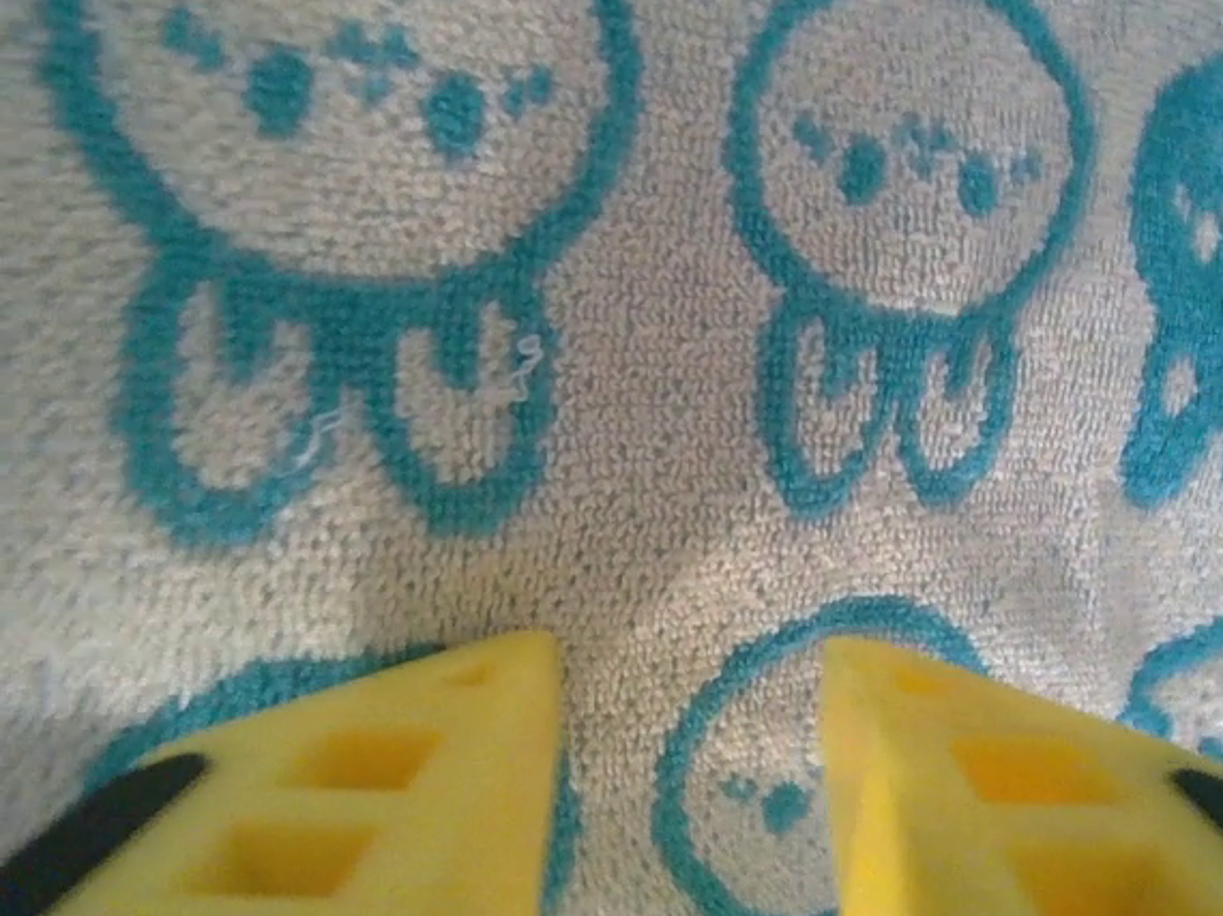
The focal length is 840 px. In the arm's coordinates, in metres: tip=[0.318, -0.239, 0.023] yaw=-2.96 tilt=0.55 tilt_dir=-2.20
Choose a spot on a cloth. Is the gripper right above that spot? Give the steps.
Cloth: pixel (644, 335)
Spot straight below the gripper: (660, 645)
Offset right in the image ≈ -0.002 m
Offset up in the image ≈ 0.038 m
Image right, in the arm's axes = (cos(yaw), sin(yaw)) = (cos(-2.96), sin(-2.96)) = (-0.984, -0.181)
Image up, in the arm's axes = (-sin(yaw), cos(yaw)) = (0.181, -0.984)
Move = offset right * image right + offset up * image up = -0.002 * (-0.984, -0.181) + 0.038 * (0.181, -0.984) = (0.009, -0.037) m
Target = tip + move = (0.318, -0.239) + (0.009, -0.037) = (0.327, -0.276) m
Length of the move = sqrt(0.009^2 + (-0.037)^2) = 0.038 m
Lined up (within 0.02 m)? 0.038 >= 0.02, so no
